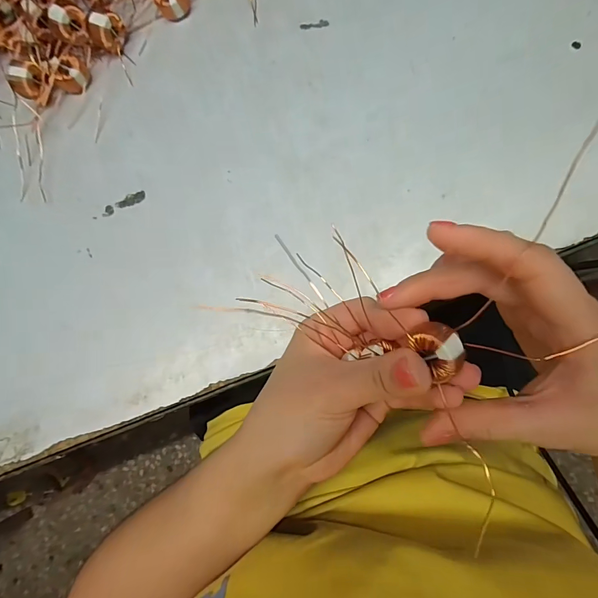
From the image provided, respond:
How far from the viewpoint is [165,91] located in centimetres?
27.8

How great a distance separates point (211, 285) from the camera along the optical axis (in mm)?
255

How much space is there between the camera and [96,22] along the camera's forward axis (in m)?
0.260

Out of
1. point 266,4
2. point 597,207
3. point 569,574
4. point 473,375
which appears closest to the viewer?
point 473,375

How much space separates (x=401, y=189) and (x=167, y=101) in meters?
0.187

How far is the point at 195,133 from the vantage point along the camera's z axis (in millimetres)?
271

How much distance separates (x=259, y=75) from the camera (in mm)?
269

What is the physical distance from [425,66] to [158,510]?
353 mm

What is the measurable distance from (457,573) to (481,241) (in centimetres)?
17.4

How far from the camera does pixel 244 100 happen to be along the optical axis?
10.58 inches

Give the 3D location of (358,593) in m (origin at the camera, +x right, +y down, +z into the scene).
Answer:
(0.030, 0.146, 0.179)

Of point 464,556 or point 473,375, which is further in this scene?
point 464,556

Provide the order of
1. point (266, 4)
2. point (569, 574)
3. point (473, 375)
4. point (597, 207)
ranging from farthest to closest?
1. point (266, 4)
2. point (597, 207)
3. point (569, 574)
4. point (473, 375)

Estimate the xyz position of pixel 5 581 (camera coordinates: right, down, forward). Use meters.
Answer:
(-0.761, 0.734, 0.999)

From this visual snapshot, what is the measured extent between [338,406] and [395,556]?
0.336 ft

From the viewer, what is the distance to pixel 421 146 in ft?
0.806

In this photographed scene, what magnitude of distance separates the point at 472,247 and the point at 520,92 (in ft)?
0.598

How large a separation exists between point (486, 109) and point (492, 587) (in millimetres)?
287

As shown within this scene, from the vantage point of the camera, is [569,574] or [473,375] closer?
[473,375]

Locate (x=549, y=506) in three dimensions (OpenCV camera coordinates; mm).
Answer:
(194, 160, 267)

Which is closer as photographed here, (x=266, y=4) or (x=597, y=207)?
(x=597, y=207)

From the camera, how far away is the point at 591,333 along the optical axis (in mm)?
131

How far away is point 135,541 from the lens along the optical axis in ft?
0.792
